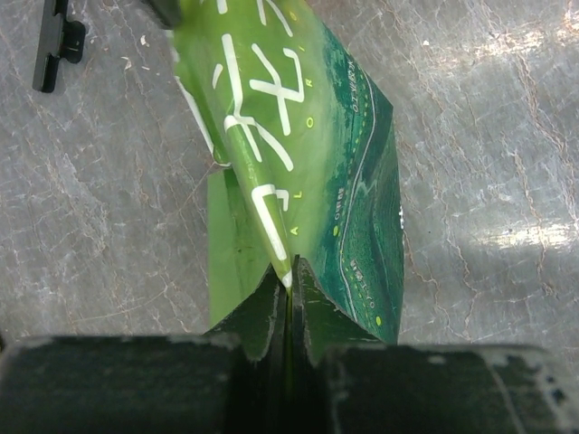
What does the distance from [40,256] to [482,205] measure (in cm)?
41.0

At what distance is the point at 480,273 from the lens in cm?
29.4

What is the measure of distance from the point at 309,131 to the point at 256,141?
3.5cm

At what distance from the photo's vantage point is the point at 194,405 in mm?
31

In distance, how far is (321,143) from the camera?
0.159 metres

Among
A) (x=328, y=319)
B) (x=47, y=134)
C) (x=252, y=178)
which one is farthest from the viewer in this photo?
(x=47, y=134)

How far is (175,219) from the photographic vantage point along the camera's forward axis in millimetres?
351

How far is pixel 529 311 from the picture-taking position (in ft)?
0.947

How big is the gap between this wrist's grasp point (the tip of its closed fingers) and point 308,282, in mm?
34

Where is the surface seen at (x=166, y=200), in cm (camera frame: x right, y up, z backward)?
(-10.9, 1.5, -35.0)

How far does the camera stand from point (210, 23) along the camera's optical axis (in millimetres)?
122

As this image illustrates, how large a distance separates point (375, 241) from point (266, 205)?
0.116 m

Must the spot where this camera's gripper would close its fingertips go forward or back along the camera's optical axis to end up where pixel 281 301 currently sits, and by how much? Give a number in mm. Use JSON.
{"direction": "back", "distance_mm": 45}

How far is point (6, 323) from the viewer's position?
41.3 centimetres

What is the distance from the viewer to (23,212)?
0.391 metres

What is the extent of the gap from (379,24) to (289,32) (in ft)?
0.588

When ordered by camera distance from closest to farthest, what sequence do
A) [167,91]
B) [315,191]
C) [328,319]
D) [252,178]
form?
1. [328,319]
2. [252,178]
3. [315,191]
4. [167,91]

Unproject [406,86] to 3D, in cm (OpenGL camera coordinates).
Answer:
(8.8, 9.8, -29.1)

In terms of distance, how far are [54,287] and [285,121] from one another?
0.361 m

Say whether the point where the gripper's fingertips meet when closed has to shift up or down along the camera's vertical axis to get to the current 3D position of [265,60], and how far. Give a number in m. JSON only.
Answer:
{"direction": "up", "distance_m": 0.071}

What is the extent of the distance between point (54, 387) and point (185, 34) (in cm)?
12.8

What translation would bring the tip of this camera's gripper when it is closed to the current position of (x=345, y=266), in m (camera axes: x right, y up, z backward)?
(0.025, -0.004, -0.031)

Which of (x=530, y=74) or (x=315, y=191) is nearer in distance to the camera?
(x=315, y=191)

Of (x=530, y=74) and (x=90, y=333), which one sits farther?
(x=90, y=333)

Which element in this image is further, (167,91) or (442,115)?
(167,91)

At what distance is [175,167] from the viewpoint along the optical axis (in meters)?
0.345

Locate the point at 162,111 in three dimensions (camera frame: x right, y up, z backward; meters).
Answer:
(-0.111, 0.092, -0.342)
